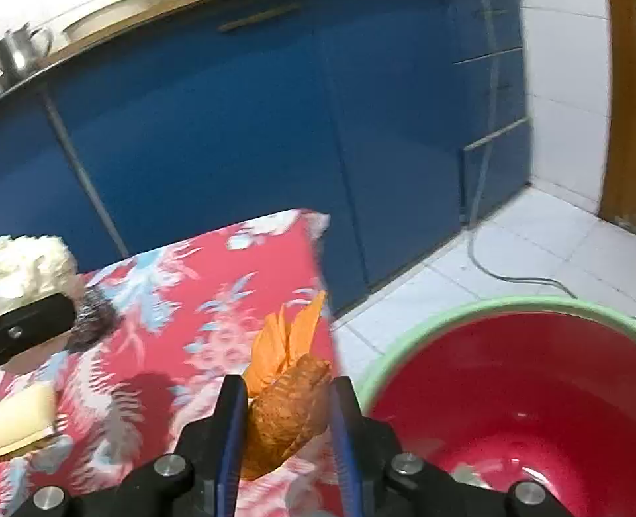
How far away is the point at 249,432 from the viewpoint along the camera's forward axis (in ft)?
0.358

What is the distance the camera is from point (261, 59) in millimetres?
641

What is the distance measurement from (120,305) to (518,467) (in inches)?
18.30

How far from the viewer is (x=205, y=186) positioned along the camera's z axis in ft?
2.247

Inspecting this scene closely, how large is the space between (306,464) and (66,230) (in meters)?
0.572

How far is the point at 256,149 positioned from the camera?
2.333 feet

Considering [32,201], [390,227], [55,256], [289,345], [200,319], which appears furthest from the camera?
[390,227]

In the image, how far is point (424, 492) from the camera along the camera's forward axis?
6.7 cm

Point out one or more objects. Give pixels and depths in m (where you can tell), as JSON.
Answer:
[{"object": "cable", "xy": [475, 247]}, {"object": "paper", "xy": [28, 269], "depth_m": 0.156}, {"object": "orange net bag", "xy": [290, 421]}]

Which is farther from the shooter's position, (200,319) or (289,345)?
(200,319)

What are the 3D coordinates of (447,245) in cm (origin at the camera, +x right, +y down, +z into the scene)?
(38.5, -4.2, 117.2)

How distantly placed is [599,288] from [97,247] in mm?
1177

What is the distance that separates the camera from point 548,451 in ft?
1.191

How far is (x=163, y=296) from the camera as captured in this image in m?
0.345

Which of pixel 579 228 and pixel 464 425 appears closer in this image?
pixel 464 425

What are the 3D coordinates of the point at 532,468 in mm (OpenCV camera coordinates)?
(251, 233, 373)

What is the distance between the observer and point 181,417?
23.7 cm

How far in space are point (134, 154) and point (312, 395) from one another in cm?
59.5
